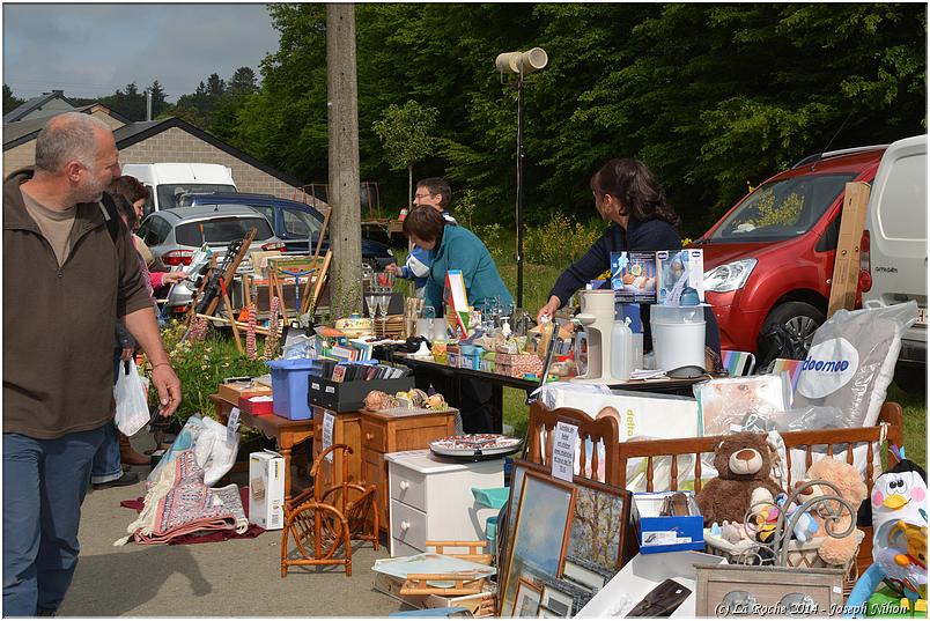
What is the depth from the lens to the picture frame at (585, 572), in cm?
363.7
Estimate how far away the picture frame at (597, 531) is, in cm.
362.7
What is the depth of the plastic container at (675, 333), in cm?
489.1
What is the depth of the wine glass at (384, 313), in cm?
708.6
